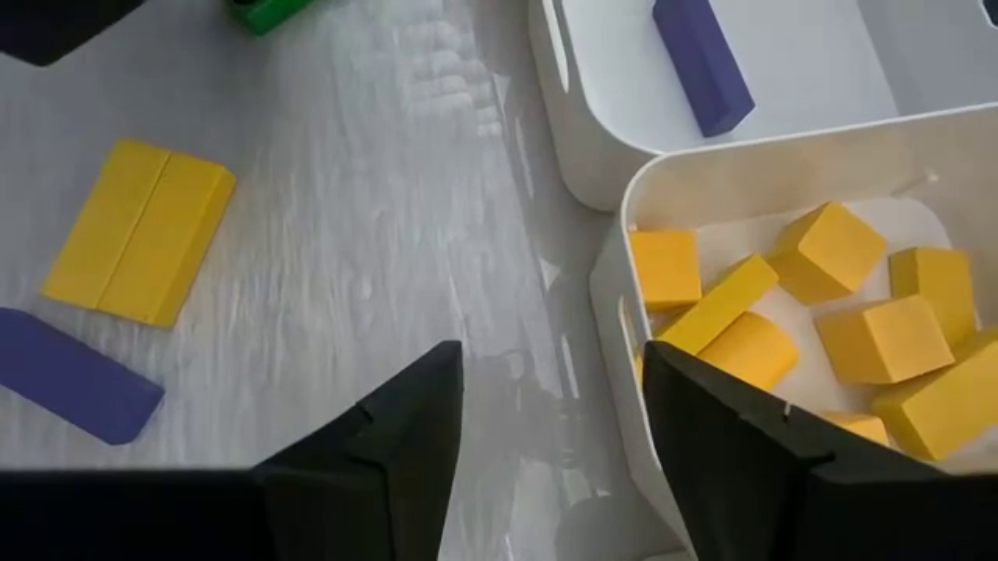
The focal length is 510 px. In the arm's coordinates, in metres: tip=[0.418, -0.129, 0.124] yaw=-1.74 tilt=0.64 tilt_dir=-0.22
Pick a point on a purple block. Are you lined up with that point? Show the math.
Purple block: at (70, 374)
Spot straight below the gripper: (509, 395)
Offset right in the image ≈ -0.184 m
Offset up in the image ≈ 0.007 m
Image right, in the arm's axes = (cos(yaw), sin(yaw)) = (cos(-1.74), sin(-1.74)) = (-0.168, -0.986)
Image up, in the arm's axes = (-sin(yaw), cos(yaw)) = (0.986, -0.168)
Move = offset right × image right + offset up × image up = -0.184 × (-0.168, -0.986) + 0.007 × (0.986, -0.168) = (0.038, 0.180) m
Target = tip + move = (0.418, -0.129) + (0.038, 0.180) = (0.456, 0.051) m
Distance to move = √(0.038² + 0.180²) = 0.184 m
Lined up (within 0.02 m)? 0.184 ≥ 0.02, so no
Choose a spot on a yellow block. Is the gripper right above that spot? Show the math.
Yellow block: at (141, 231)
Spot straight below the gripper: (509, 395)
Offset right in the image ≈ -0.162 m
Offset up in the image ≈ 0.068 m
Image right, in the arm's axes = (cos(yaw), sin(yaw)) = (cos(-1.74), sin(-1.74)) = (-0.168, -0.986)
Image up, in the arm's axes = (-sin(yaw), cos(yaw)) = (0.986, -0.168)
Move = offset right × image right + offset up × image up = -0.162 × (-0.168, -0.986) + 0.068 × (0.986, -0.168) = (0.094, 0.148) m
Target = tip + move = (0.418, -0.129) + (0.094, 0.148) = (0.512, 0.019) m
Distance to move = √(0.094² + 0.148²) = 0.175 m
Lined up (within 0.02 m)? 0.175 ≥ 0.02, so no
